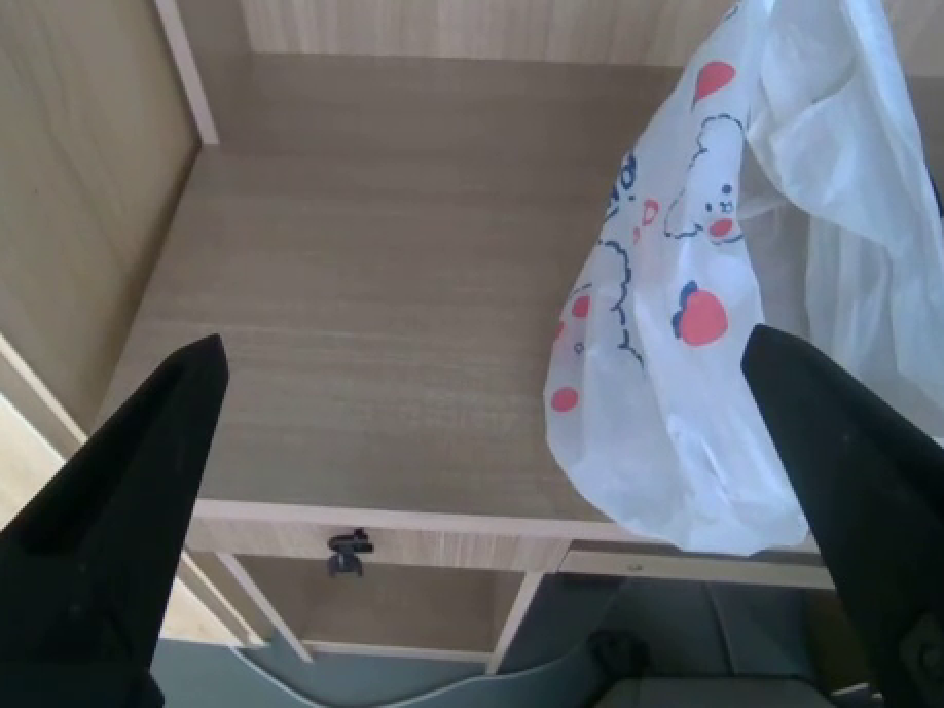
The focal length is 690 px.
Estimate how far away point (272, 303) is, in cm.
50.3
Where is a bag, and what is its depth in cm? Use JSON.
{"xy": [792, 215], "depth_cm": 51.3}
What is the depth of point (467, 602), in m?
0.98
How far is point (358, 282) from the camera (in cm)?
51.4
